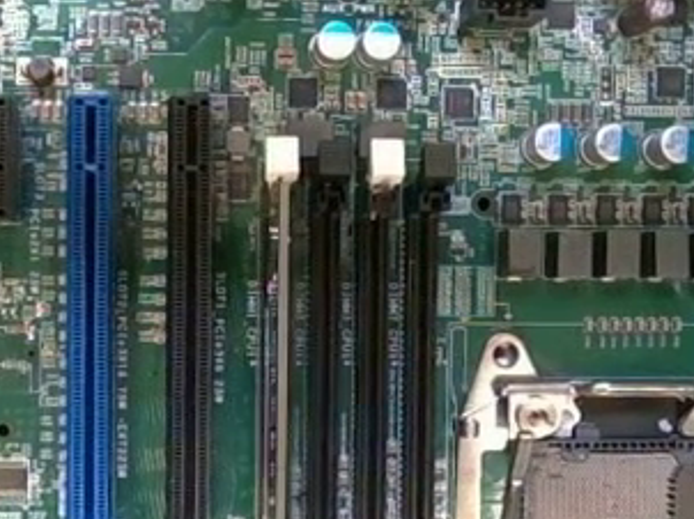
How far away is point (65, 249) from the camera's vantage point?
0.19 meters

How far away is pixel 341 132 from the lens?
197 millimetres

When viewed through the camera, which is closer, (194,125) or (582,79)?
(194,125)

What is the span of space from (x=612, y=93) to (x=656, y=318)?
49 mm

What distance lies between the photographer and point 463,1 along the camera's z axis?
0.20m

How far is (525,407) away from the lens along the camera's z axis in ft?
0.64

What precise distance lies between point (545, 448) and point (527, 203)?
0.173 ft

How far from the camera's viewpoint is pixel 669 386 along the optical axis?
204 millimetres

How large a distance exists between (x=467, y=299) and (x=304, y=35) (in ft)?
0.22

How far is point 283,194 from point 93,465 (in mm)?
67

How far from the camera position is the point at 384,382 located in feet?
0.64

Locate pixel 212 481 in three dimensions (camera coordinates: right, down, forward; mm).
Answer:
(-29, 47, 190)

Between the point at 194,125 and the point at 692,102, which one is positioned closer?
the point at 194,125

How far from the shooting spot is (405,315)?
19.6 centimetres

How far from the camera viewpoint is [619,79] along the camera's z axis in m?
0.21

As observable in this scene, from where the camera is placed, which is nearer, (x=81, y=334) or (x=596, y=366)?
(x=81, y=334)

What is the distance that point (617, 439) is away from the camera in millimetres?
202

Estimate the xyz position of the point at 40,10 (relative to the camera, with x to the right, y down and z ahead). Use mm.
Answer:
(-65, -53, 187)

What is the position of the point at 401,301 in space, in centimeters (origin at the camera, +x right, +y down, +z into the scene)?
(1.1, 0.9, 19.6)

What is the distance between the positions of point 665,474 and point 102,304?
0.412 feet
